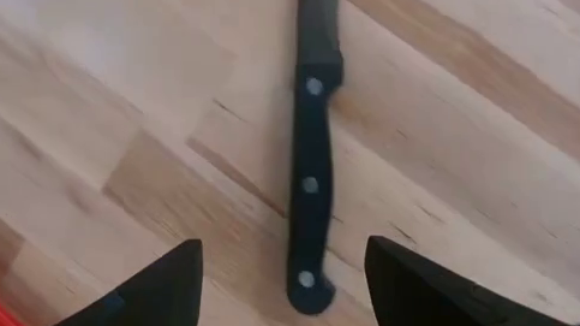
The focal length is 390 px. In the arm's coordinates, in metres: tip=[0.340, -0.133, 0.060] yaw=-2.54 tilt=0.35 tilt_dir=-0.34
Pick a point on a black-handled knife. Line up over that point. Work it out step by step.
Black-handled knife: at (320, 59)
Going straight down, the gripper lands at: (300, 218)
Error right in the picture ≈ 0.007 m
Error up in the picture ≈ 0.067 m
Picture right, in the arm's axes = (cos(yaw), sin(yaw)) = (cos(-2.54), sin(-2.54)) = (-0.824, -0.566)
Picture up, in the arm's axes = (-sin(yaw), cos(yaw)) = (0.566, -0.824)
Move = error right × picture right + error up × picture up = 0.007 × (-0.824, -0.566) + 0.067 × (0.566, -0.824) = (0.032, -0.059) m
Goal = tip + move = (0.340, -0.133) + (0.032, -0.059) = (0.372, -0.192) m
Distance to move = √(0.032² + (-0.059)²) = 0.067 m
Already lined up (within 0.02 m)? 0.067 ≥ 0.02, so no
